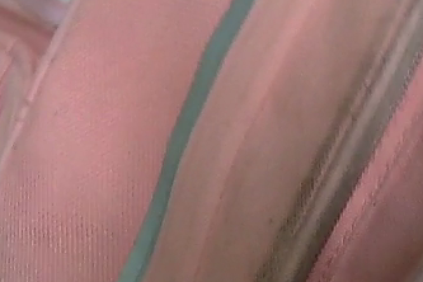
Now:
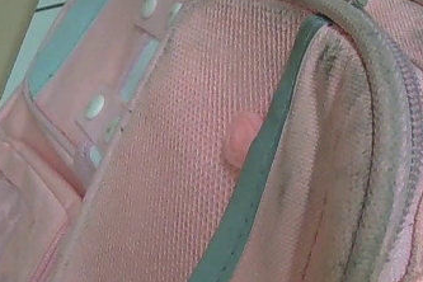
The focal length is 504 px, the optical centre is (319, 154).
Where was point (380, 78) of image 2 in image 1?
out of view
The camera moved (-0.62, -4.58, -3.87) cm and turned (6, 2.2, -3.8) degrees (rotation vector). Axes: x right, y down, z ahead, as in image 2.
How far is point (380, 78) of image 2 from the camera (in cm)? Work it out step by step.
Same point in image 1: out of view, so can't triangulate
Depth by eye ≈ 10.4 cm
